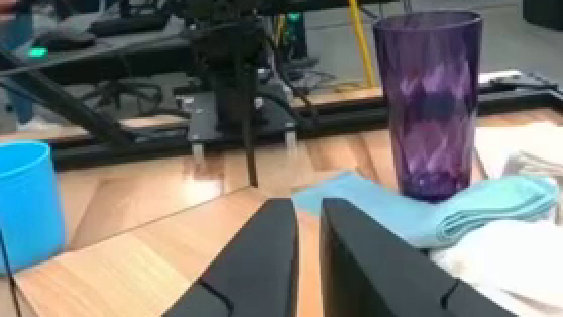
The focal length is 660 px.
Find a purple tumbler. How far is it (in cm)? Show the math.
Position in the image: (426, 43)
Opposite edges: (388, 107), (477, 107)
Size in the image = 477 - 388 = 89 px
True size ~ 7.3 cm
Depth = focal length * true size / size in the image = 660 * 7.3 / 89 = 54.1 cm
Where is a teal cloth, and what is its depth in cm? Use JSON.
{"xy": [521, 196], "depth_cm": 43.5}
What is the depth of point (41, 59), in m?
1.17
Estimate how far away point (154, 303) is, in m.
0.38
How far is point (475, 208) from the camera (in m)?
0.41
